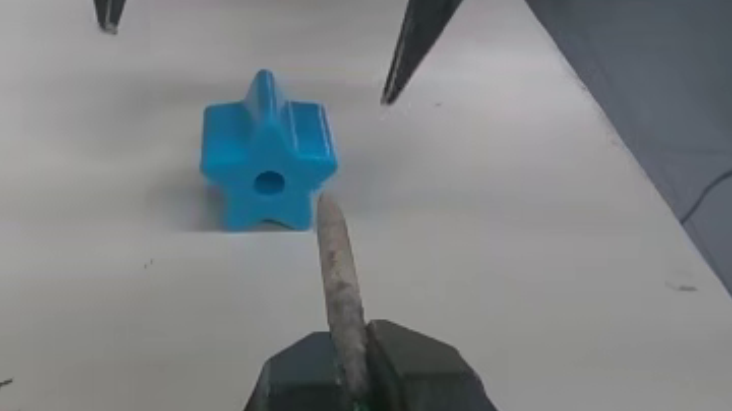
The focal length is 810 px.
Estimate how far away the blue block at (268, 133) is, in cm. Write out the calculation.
Real size: about 3.9 cm
Edges: (268, 72), (268, 224)
Size in pixels = 224 - 72 = 152 px
Distance = focal length * real size / size in pixels = 810 * 3.9 / 152 = 20.8 cm
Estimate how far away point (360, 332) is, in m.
0.096
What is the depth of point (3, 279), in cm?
19.2
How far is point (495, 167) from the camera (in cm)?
23.0
